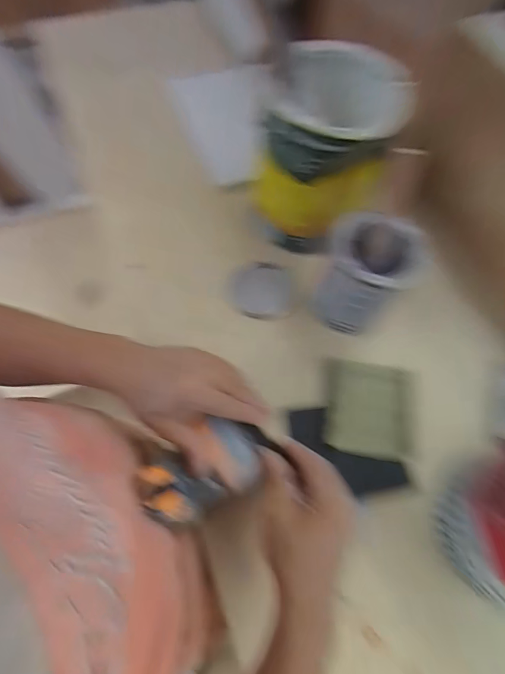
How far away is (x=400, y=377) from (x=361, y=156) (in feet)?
0.89

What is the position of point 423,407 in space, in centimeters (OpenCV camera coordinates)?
(22.5, 9.3, 47.4)

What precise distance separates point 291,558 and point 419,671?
0.24m

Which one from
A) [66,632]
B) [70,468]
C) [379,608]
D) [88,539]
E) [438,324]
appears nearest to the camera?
[66,632]

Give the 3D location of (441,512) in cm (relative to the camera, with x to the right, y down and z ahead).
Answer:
(20.5, 19.1, 39.1)

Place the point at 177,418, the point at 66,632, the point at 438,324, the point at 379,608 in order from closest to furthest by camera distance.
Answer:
the point at 66,632
the point at 177,418
the point at 379,608
the point at 438,324

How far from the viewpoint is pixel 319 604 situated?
25.4 cm

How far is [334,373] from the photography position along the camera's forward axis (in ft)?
1.50

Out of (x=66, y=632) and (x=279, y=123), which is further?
(x=279, y=123)

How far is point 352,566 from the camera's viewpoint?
0.38m

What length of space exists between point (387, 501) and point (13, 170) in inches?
74.93

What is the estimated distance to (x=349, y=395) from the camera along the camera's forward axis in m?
0.45

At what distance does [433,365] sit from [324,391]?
0.515 ft

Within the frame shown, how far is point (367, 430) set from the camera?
439mm

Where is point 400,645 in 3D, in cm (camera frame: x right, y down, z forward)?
(15.0, 31.1, 36.3)

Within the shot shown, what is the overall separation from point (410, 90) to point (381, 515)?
0.47 m

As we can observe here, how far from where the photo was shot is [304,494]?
0.939 feet

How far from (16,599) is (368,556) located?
1.134 ft

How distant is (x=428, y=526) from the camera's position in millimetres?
401

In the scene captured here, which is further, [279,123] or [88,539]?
[279,123]

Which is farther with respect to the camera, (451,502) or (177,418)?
(451,502)

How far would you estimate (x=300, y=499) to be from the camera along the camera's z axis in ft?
0.93

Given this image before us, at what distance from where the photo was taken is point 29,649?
0.476 feet
